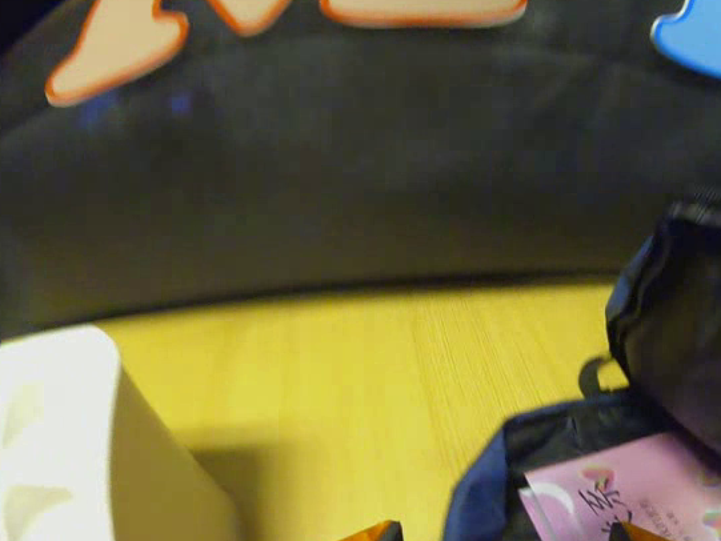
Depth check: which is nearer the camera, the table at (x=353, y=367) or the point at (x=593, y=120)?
The point at (x=593, y=120)
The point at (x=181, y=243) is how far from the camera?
38.6 cm
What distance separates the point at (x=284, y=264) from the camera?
41.4 cm
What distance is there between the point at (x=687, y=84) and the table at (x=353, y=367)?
42.9 cm
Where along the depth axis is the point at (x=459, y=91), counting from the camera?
30.0 cm
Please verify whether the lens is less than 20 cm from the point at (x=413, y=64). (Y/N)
N
